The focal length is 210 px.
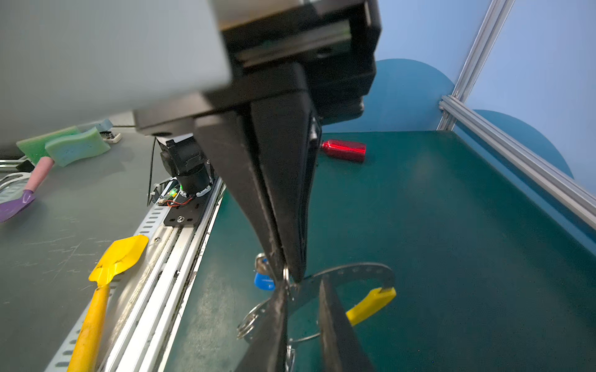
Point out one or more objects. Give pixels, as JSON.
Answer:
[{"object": "key ring", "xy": [354, 269]}, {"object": "yellow sleeve", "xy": [371, 306]}]

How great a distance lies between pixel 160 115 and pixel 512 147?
0.715 meters

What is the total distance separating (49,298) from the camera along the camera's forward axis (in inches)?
12.99

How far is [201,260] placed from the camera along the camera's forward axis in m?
0.377

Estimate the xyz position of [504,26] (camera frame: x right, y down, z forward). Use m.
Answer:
(0.549, -0.365, 0.553)

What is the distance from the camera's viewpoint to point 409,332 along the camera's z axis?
0.297 meters

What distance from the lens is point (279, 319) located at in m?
0.076

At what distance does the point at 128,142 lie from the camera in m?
0.671

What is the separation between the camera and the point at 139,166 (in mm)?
580

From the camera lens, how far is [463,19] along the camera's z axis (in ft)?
1.908

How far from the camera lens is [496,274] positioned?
0.358 m

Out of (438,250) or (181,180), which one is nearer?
(438,250)

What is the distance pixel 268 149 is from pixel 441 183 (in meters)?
0.584

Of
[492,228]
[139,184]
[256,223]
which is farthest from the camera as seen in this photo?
[139,184]

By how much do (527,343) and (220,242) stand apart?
0.489m

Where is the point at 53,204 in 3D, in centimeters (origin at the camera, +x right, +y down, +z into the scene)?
(-55.9, 6.5, 47.6)

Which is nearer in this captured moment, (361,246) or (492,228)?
(361,246)

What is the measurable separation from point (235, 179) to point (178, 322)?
335 mm
